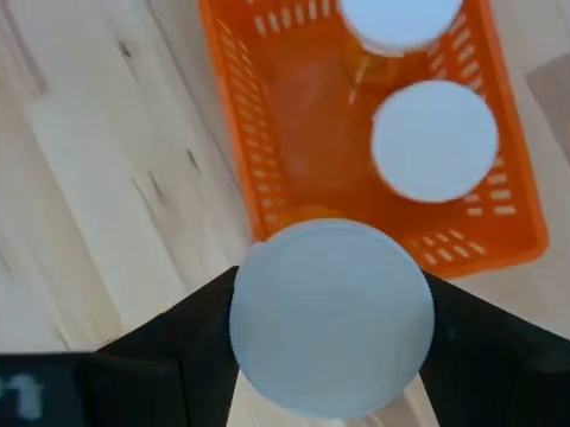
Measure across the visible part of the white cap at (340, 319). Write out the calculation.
Real span ≈ 4.4 cm
Edges: (232, 302), (431, 335)
Span in pixels = √((431 - 232)² + (335 - 302)²) = 202 px
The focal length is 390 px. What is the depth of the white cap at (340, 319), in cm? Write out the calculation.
Depth = focal length · real span / span in pixels = 390 · 4.4 / 202 = 8.5 cm
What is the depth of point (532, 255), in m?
0.15
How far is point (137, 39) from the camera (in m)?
0.22
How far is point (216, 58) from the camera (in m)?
0.16
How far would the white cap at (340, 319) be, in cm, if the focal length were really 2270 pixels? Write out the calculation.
Depth = focal length · real span / span in pixels = 2270 · 4.4 / 202 = 49.4 cm
